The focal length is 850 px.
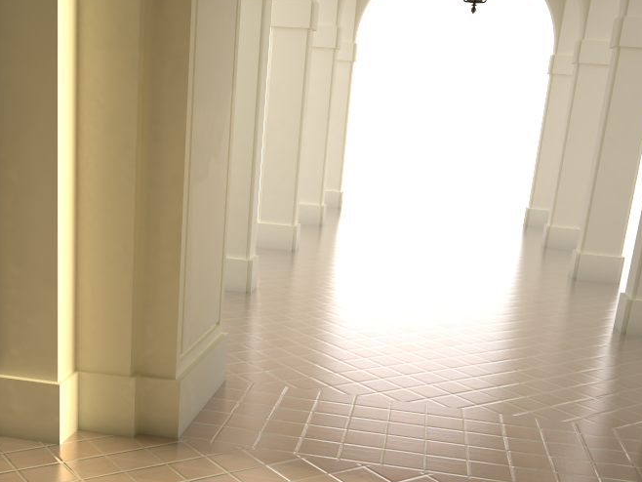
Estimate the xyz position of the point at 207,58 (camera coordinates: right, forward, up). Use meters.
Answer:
(-0.78, 6.03, 1.23)

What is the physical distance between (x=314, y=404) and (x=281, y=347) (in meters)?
1.71

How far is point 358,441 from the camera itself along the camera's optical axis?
617cm

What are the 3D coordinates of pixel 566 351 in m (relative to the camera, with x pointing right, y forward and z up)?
(2.67, 9.43, -1.21)

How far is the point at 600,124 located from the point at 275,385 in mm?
8991

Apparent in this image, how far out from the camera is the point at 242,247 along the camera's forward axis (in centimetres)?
1106

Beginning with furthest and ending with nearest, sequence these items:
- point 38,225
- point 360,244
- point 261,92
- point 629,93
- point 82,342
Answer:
point 360,244 → point 629,93 → point 261,92 → point 82,342 → point 38,225

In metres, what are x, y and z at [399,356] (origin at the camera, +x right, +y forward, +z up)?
(0.79, 8.62, -1.16)

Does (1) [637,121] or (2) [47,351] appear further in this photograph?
(1) [637,121]

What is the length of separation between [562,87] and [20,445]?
1835 cm

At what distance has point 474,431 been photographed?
21.7 feet

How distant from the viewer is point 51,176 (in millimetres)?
5386

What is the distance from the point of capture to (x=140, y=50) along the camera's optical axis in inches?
219

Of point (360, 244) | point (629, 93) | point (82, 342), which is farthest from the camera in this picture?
point (360, 244)

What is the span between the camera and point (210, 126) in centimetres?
627

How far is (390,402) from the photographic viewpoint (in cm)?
714

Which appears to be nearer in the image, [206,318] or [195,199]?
[195,199]

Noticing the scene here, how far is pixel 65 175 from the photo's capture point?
5.50 meters

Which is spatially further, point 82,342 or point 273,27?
point 273,27

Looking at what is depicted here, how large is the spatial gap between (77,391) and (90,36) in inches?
92.5

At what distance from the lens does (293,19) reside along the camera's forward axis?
14.4 metres

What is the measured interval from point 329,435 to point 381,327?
3671 millimetres

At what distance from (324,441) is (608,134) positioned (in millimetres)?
9597
